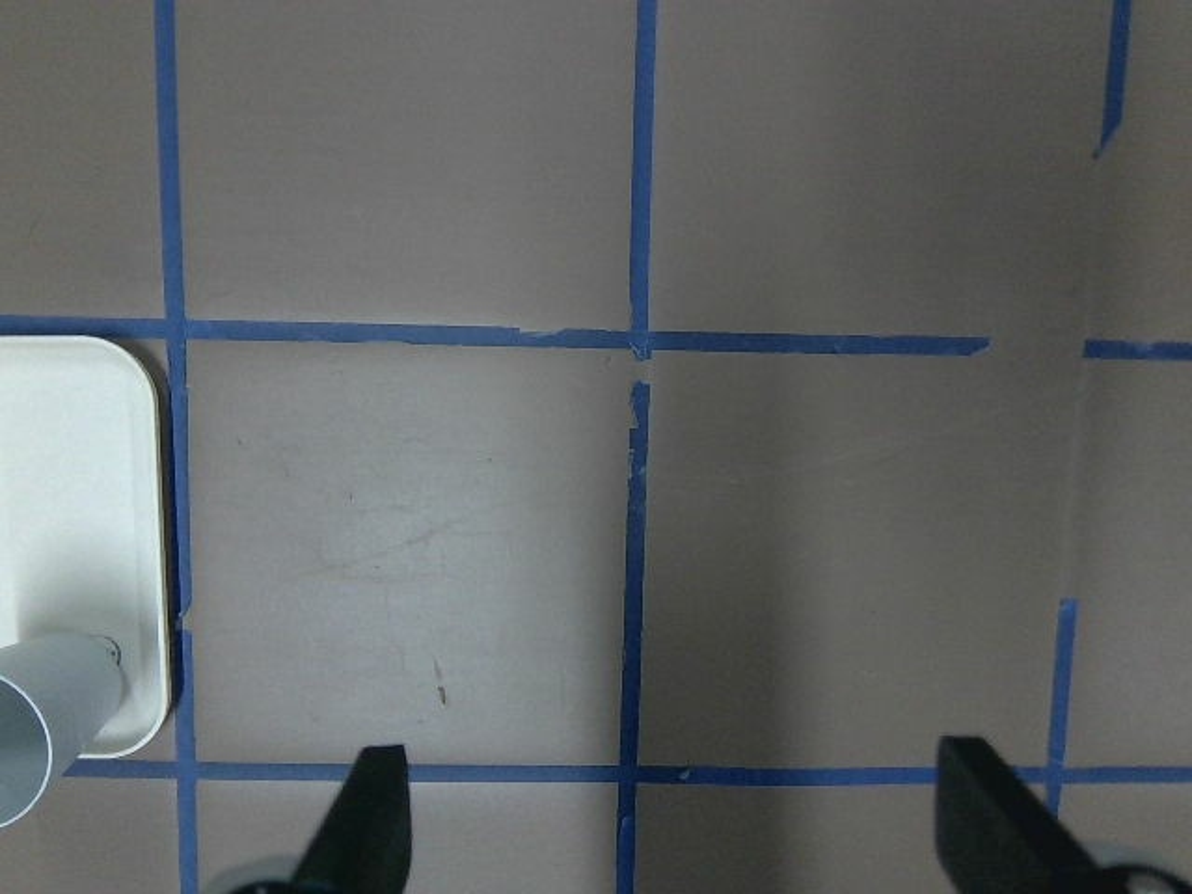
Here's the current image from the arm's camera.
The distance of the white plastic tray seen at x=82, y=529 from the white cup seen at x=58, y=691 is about 8.9 centimeters.
